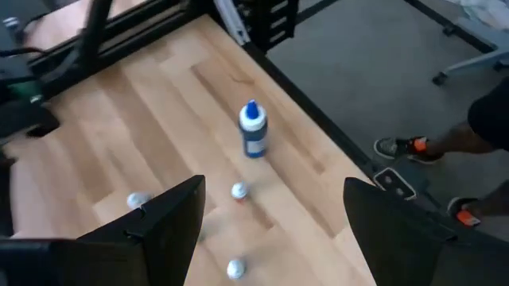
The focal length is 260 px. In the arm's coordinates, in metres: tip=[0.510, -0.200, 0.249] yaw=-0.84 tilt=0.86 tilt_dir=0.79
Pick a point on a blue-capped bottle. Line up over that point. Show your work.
Blue-capped bottle: pixel (253, 114)
Spot straight below the gripper: (279, 254)
Offset right in the picture: about -0.022 m
Offset up in the picture: about 0.124 m
Picture right, in the arm's axes = (cos(yaw), sin(yaw)) = (cos(-0.84), sin(-0.84)) = (0.667, -0.745)
Picture up, in the arm's axes = (-sin(yaw), cos(yaw)) = (0.745, 0.667)
Move = offset right * picture right + offset up * picture up = -0.022 * (0.667, -0.745) + 0.124 * (0.745, 0.667) = (0.078, 0.099) m
Target = tip + move = (0.510, -0.200) + (0.078, 0.099) = (0.588, -0.101) m
Length of the move = sqrt(0.078^2 + 0.099^2) = 0.126 m
Already lined up (within 0.02 m)? 0.126 >= 0.02, so no
